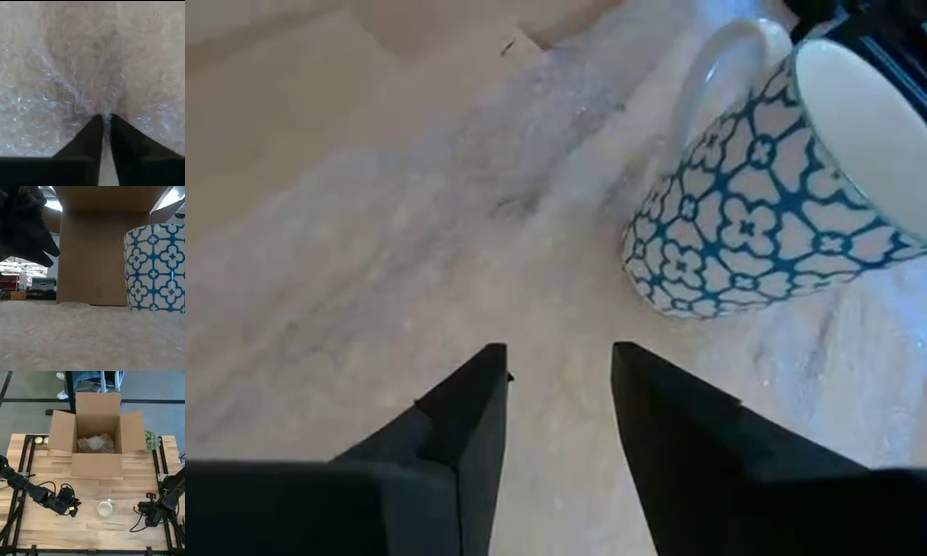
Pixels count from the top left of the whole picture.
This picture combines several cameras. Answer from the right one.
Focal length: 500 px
Q: lateral delta fingertips to the mug at <791, 186>
Give it in cm. A rough figure will do.
A: 9 centimetres to the right.
Q: Is the mug at <791, 186> beyond where the jaws end up after a 10 centimetres advance along their pointing direction?
A: No.
